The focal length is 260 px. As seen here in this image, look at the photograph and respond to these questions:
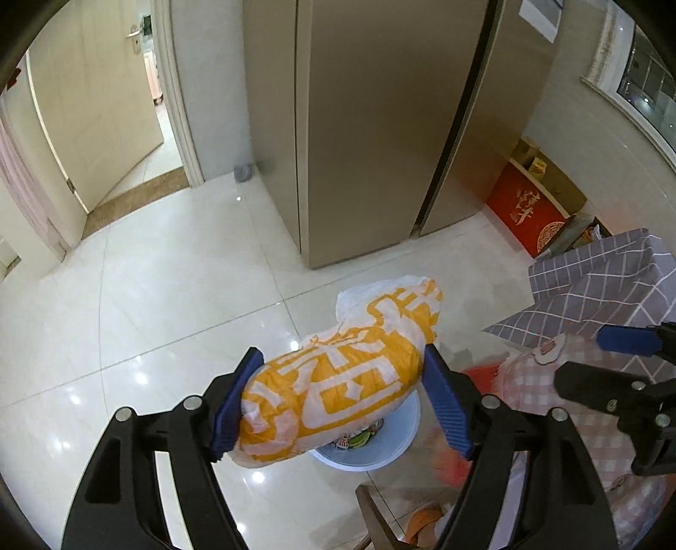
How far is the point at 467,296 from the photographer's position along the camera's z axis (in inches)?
36.03

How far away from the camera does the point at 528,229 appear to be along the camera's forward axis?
1.028 metres

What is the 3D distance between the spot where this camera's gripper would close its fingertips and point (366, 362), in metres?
0.032

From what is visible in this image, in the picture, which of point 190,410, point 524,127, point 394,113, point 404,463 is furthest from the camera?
point 524,127

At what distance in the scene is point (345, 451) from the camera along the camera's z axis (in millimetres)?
578

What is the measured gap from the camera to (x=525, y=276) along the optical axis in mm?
1003

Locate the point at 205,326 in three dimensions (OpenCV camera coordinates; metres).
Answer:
(-0.447, 0.145, 0.766)

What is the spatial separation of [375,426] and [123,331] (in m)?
0.935

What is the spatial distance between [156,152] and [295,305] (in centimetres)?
158.4

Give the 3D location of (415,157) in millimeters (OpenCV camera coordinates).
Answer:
(205, -344, 637)

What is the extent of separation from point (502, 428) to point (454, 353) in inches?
32.79

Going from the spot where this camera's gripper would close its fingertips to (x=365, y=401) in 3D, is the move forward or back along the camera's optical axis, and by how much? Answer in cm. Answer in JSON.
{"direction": "back", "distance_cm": 3.7}

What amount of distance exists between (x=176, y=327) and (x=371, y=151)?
0.807m

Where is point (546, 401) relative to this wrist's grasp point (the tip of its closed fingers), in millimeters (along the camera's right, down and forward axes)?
(308, 143, 135)

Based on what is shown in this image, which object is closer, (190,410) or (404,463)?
(190,410)

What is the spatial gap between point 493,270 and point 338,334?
110.5cm

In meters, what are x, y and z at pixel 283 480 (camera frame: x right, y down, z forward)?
(-0.159, 0.547, 0.554)

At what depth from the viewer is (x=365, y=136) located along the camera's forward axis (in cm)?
51.4

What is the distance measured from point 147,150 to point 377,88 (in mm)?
1752

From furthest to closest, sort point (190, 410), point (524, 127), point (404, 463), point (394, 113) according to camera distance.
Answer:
point (524, 127), point (404, 463), point (394, 113), point (190, 410)

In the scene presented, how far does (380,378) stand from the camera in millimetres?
98

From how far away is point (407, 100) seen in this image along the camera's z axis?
1.521 feet

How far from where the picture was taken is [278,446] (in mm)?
77

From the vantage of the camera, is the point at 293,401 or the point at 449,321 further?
the point at 449,321

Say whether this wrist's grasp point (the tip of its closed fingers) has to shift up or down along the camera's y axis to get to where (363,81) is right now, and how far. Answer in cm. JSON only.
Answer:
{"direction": "up", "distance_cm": 42.3}

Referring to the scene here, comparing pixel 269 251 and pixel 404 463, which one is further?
pixel 269 251

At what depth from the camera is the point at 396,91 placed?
0.434 metres
